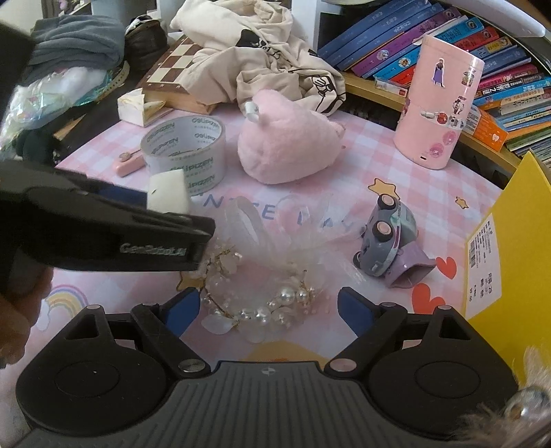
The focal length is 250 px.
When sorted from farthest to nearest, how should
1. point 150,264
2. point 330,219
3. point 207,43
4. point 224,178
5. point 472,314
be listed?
1. point 207,43
2. point 224,178
3. point 330,219
4. point 472,314
5. point 150,264

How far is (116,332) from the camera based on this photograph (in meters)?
0.073

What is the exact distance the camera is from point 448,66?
0.180 metres

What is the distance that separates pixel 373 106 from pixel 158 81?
1.119ft

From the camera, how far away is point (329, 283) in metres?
0.177

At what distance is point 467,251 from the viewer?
192 millimetres

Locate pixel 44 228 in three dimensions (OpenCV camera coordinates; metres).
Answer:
(-0.075, 0.000, 0.064)

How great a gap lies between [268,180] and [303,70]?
0.200m

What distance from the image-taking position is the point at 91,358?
4.8 cm

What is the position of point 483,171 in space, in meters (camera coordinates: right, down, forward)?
(0.362, -0.097, 0.307)

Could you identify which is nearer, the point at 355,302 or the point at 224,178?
the point at 355,302

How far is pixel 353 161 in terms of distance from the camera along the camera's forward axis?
27.2 centimetres

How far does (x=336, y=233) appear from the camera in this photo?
0.206m

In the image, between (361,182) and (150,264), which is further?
(361,182)

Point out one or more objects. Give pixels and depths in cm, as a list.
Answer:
- fluffy pink plush toy (286, 152): 19.7 cm
- white printed label (485, 268): 14.6 cm

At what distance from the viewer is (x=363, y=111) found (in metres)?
0.362

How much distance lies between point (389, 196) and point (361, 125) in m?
0.204

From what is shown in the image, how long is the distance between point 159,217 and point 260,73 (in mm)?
275
